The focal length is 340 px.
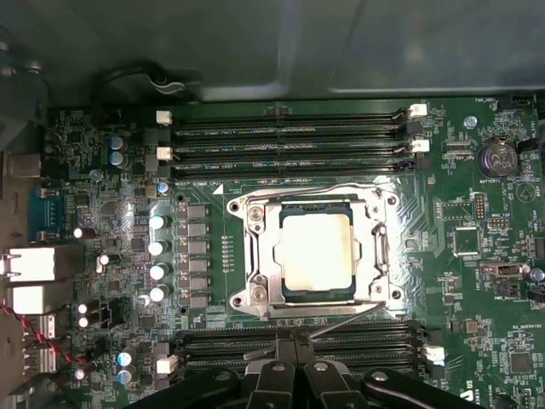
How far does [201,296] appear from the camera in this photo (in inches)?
7.53

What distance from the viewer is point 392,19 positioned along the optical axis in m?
0.13

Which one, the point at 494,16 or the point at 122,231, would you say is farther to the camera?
the point at 122,231

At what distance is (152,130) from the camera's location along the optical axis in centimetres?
19.5

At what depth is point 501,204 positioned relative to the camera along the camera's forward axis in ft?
0.67

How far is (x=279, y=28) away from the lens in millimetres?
135

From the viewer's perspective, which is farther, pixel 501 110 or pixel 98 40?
pixel 501 110

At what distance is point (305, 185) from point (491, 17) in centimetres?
11.4

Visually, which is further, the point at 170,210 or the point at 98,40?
the point at 170,210

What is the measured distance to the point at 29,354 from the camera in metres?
0.18

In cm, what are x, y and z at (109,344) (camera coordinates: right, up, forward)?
(-9.6, -8.0, 19.5)

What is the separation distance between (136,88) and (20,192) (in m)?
0.09

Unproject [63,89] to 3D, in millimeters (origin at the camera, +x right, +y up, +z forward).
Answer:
(-112, 64, 178)

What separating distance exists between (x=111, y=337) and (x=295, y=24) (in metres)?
0.19

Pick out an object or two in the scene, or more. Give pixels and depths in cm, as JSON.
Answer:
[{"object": "cpu cover", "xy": [256, 256], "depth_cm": 19.4}]

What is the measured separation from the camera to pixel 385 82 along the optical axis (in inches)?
7.37

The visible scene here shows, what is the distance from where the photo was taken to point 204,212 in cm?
19.3

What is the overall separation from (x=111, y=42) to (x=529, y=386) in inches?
11.36
